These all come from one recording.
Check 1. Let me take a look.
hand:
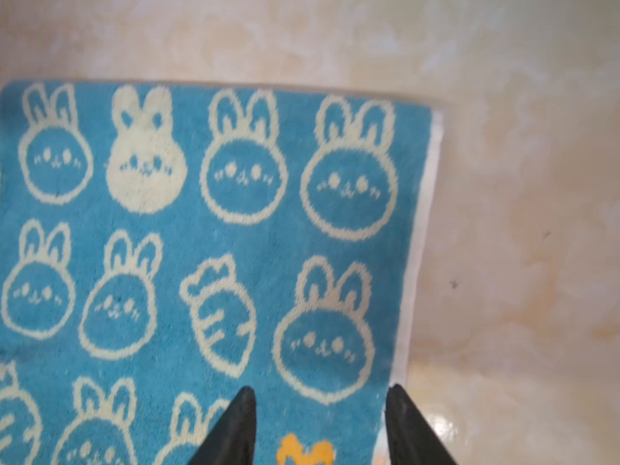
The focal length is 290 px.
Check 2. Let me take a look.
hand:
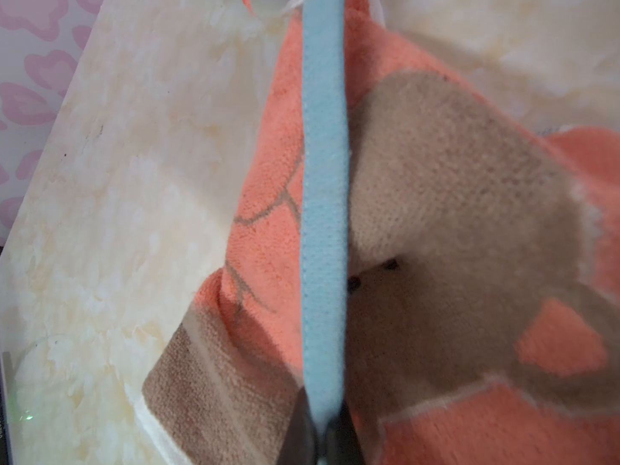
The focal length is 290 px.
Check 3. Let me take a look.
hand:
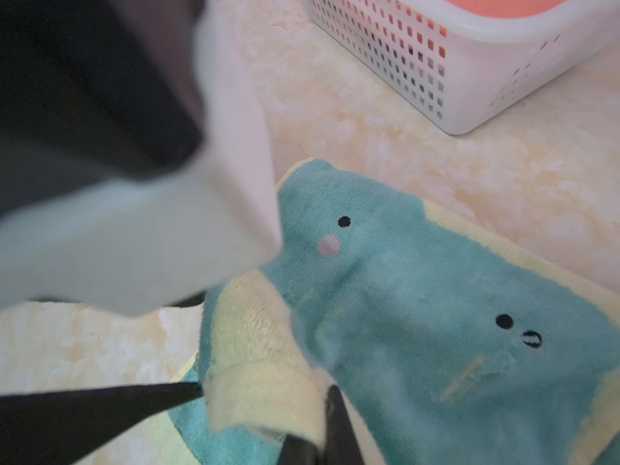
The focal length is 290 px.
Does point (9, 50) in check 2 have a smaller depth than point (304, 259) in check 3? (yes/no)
no
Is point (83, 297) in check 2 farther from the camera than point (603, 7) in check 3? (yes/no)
yes
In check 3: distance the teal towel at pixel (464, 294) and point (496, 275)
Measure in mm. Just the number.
23
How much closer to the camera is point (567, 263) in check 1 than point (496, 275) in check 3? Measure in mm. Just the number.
37
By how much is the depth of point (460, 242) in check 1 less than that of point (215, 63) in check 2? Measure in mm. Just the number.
66
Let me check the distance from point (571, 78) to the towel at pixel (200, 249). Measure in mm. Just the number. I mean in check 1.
210
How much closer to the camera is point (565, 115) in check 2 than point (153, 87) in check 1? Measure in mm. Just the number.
85
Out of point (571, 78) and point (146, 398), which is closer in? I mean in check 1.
point (571, 78)
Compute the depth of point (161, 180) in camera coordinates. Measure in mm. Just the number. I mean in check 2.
220
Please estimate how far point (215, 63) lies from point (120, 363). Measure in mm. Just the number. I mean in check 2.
210
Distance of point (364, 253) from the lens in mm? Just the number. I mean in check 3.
191
